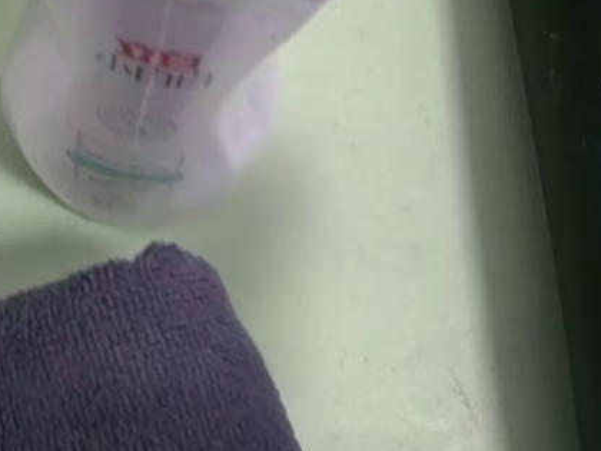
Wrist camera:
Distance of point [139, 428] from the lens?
138 millimeters.
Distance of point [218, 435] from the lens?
141 millimeters.
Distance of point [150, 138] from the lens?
135 millimeters.
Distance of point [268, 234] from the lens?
198 millimeters.
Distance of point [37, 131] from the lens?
161 millimeters.
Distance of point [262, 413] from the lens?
148 millimeters.
